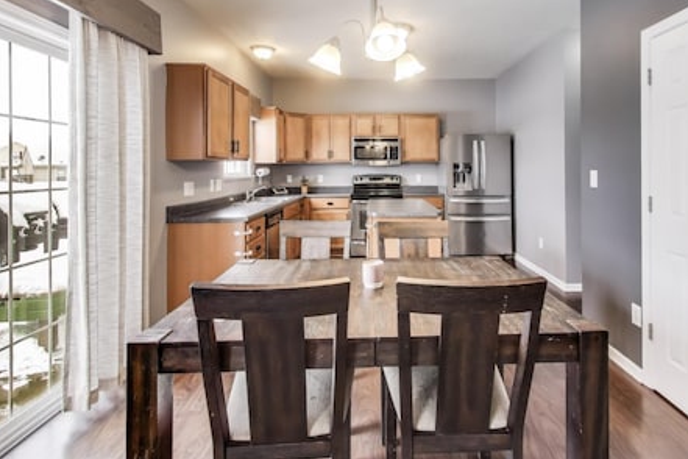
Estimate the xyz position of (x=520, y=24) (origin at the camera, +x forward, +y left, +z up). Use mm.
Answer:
(3644, -1682, 1953)

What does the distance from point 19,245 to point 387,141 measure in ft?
14.7

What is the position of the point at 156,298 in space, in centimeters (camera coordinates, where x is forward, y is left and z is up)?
(311, 128, -46)

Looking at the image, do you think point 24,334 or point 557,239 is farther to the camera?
point 557,239

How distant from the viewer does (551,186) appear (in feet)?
14.0

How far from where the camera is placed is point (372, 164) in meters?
6.08

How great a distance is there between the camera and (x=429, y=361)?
1.22m

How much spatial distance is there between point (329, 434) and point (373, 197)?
4833 millimetres

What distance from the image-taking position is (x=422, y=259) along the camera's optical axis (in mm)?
2132

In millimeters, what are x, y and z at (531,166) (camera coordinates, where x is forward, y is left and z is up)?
(4777, -2281, 774)

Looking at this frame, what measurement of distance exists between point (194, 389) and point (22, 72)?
187 cm

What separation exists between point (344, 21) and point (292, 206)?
7.39 feet

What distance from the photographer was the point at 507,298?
42.1 inches

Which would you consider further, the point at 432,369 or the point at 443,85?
the point at 443,85

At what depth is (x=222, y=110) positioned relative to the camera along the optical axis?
3.45 meters

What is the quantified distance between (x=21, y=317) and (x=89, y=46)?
4.58 ft

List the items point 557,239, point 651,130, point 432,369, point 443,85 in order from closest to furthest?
point 432,369, point 651,130, point 557,239, point 443,85

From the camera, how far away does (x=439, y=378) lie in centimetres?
118

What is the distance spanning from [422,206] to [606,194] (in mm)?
1435

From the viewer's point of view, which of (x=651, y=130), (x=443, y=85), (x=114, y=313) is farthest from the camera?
(x=443, y=85)

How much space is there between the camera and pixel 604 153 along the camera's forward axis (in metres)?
2.54

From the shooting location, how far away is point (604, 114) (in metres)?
2.51

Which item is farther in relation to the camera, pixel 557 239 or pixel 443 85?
pixel 443 85
